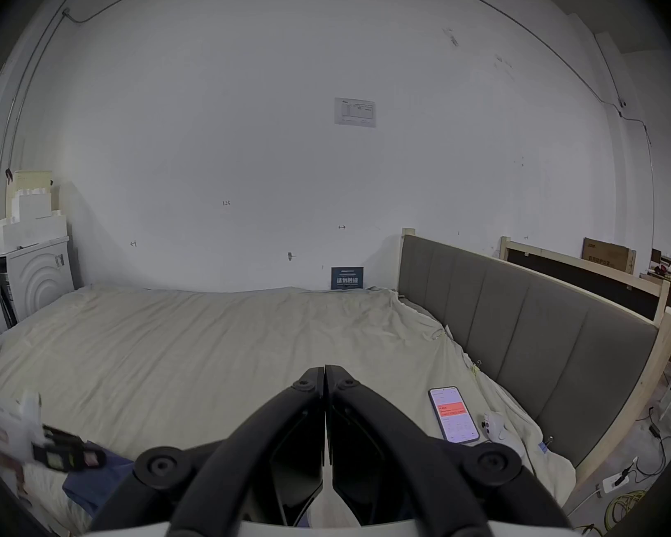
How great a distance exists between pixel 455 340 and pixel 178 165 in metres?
1.487

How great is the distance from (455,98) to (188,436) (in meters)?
1.925

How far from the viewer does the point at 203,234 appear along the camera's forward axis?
1106mm

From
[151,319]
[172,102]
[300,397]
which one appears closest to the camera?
[300,397]

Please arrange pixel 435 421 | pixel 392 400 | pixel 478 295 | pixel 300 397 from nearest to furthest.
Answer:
pixel 300 397
pixel 435 421
pixel 392 400
pixel 478 295

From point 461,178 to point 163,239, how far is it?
178.7 centimetres

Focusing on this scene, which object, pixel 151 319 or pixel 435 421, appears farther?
pixel 151 319

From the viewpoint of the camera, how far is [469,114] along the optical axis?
113.7 centimetres

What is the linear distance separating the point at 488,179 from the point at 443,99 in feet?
1.920

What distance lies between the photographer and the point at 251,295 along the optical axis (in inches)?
43.02

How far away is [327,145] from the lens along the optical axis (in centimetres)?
109.3

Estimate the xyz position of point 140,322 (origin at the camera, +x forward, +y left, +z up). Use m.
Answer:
(0.686, 0.757, -0.213)

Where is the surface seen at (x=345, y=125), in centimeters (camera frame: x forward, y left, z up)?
(108.1, -5.9, 74.7)

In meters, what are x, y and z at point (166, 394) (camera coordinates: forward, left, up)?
(0.409, 0.403, -0.303)

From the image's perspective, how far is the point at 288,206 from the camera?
114.3cm

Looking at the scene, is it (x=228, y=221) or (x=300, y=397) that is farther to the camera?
(x=228, y=221)

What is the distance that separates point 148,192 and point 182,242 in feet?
1.223

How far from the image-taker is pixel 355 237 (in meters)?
1.232

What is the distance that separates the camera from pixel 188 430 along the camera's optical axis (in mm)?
335

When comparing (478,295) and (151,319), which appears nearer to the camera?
(478,295)

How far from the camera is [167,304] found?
89.0 cm

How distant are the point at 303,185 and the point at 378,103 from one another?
635 mm

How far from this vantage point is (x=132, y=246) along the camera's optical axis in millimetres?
1041
